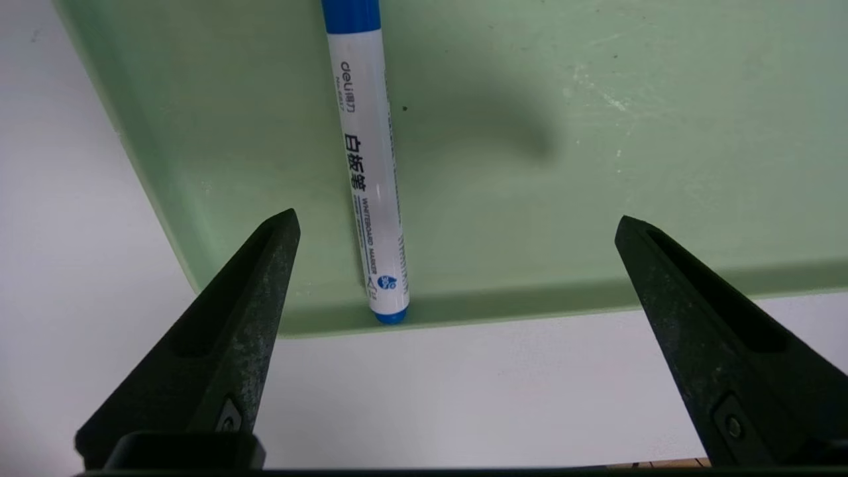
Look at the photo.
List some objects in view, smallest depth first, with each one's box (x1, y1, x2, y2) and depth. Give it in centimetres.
blue whiteboard marker: [322, 0, 409, 324]; 11.4 cm
green tray: [57, 0, 848, 337]; 14.5 cm

